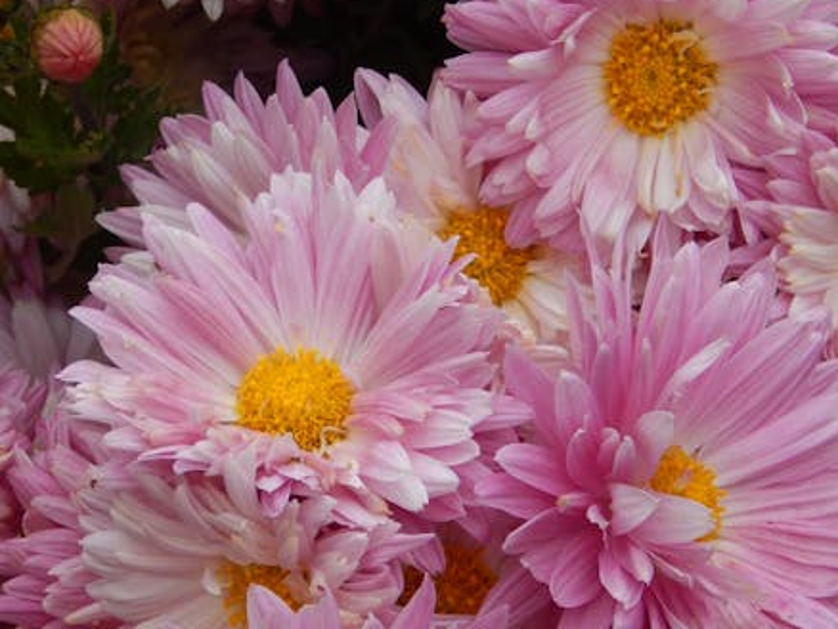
Input: Estimate how far from the lens the unopened bud at pixel (67, 44) is.
Output: 38.9 centimetres
Input: How wide do my fingers need to spread to hold the unopened bud at pixel (67, 44)?
Output: 1.1 centimetres
Input: Where along the depth axis is the daisy-like flower at pixel (699, 501), counting from the camera?
Output: 36.9 centimetres
